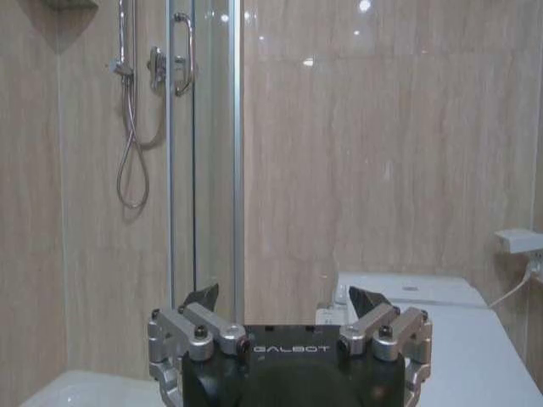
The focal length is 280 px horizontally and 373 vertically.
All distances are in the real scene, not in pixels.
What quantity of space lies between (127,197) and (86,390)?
2.218 feet

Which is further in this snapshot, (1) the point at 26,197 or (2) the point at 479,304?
(1) the point at 26,197

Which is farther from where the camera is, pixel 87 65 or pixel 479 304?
pixel 87 65

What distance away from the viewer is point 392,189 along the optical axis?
3.413 ft

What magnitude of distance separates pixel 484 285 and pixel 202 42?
123.4 centimetres

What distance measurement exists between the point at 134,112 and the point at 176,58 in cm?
40.4

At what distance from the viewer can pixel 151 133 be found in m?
1.177

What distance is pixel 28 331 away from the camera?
1137mm

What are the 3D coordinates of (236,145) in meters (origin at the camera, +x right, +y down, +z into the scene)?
(-0.162, -0.188, 1.108)

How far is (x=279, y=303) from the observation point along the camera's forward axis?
113.7cm

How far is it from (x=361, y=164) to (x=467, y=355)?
1.922 feet

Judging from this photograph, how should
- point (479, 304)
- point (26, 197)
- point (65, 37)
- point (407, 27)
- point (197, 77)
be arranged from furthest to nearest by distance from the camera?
point (65, 37), point (26, 197), point (407, 27), point (197, 77), point (479, 304)

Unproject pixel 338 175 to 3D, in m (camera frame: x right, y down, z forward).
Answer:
(0.245, -0.094, 1.069)

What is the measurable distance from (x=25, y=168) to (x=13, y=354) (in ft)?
1.858

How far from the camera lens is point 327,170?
42.32 inches

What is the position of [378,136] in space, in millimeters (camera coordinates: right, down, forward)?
(390, -201, 1038)

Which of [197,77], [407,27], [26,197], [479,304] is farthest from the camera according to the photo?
[26,197]

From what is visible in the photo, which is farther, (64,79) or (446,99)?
(64,79)

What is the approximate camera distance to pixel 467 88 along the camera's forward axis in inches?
38.79

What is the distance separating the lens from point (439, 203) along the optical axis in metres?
1.018

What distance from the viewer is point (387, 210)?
3.437ft

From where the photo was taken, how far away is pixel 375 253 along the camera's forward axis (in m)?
1.064

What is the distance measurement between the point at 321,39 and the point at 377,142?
37.6cm
